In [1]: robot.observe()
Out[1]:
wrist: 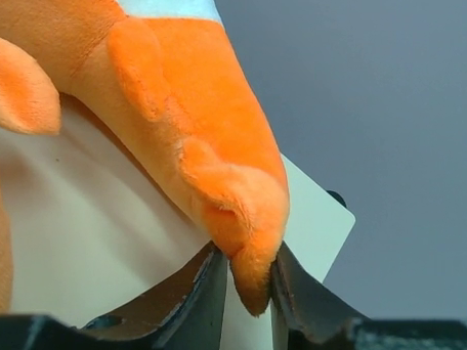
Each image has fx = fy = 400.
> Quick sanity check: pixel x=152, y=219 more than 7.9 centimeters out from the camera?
yes
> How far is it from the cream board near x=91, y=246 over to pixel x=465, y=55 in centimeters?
23.8
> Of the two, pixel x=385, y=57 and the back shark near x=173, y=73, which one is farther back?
pixel x=385, y=57
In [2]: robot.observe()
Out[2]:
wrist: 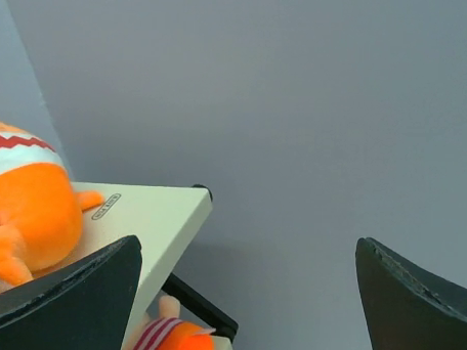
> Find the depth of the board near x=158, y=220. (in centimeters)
34.8
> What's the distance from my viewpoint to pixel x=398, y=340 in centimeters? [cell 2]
9.9
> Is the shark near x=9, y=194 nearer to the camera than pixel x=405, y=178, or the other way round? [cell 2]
shark near x=9, y=194
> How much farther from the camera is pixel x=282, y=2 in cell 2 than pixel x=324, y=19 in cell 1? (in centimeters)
7.1
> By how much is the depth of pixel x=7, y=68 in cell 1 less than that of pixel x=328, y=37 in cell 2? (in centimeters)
23.3
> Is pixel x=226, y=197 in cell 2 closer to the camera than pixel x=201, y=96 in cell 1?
no
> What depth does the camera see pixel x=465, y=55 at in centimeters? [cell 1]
24.1
